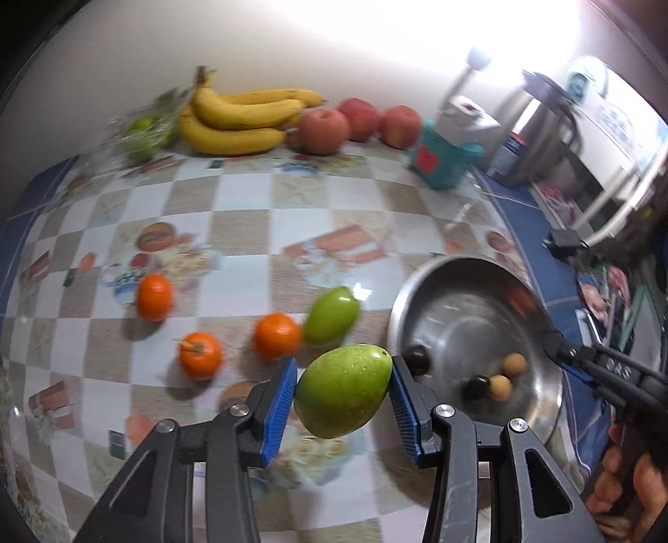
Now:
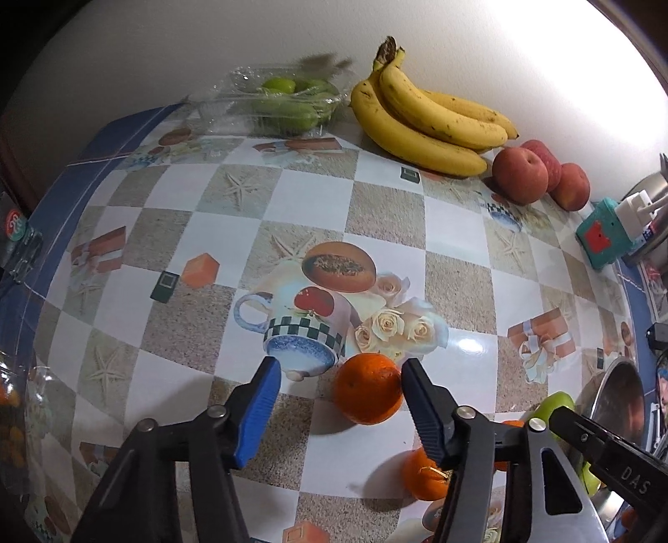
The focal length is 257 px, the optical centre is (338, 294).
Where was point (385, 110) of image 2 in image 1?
[198, 123]
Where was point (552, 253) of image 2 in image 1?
[359, 184]
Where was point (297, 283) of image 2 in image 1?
[132, 253]
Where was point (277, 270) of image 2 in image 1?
[123, 249]
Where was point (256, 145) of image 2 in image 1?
[122, 176]
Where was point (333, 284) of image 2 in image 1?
[151, 248]
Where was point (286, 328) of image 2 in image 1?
[124, 280]
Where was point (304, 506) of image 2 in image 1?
[134, 396]
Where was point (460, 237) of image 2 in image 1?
[245, 195]
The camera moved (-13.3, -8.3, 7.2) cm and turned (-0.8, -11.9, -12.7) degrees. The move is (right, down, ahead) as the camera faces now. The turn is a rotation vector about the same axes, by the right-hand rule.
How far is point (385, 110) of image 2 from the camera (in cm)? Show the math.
Match in image 1: (198, 123)
Lens distortion: too large to triangulate
Estimated depth ~ 22.3 cm
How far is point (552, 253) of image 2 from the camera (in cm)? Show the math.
Match in image 1: (359, 184)
Lens distortion: too large to triangulate
Estimated depth ~ 22.3 cm
